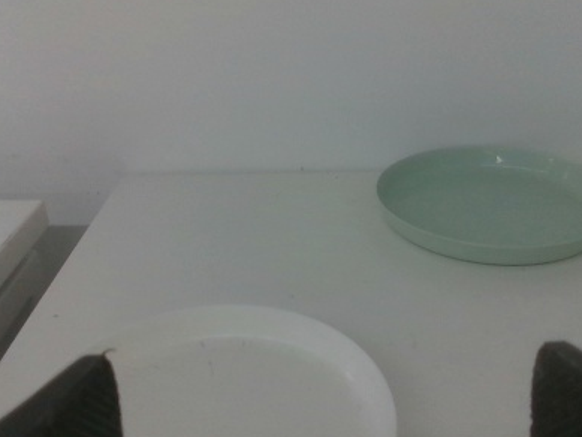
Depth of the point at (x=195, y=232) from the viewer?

544 mm from the camera.

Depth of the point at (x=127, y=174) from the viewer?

656 mm from the camera.

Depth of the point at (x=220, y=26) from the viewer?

583 mm from the camera.

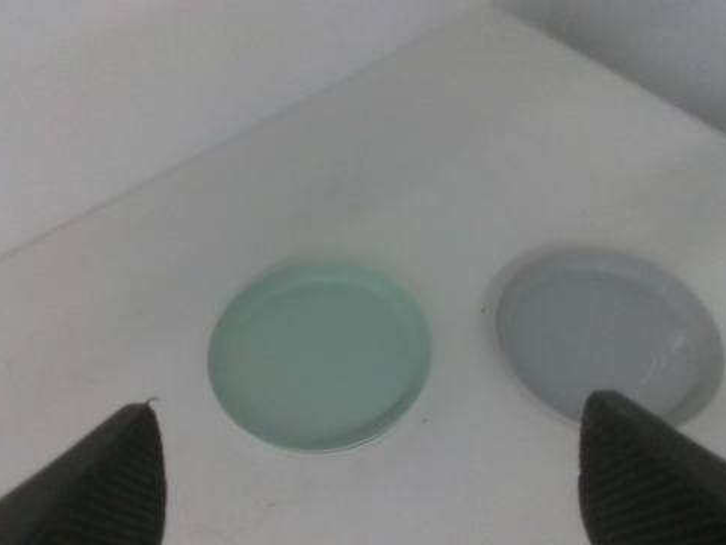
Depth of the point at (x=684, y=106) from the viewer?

930 mm from the camera.

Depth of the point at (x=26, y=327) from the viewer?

611 mm from the camera.

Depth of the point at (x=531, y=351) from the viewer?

583 mm from the camera.

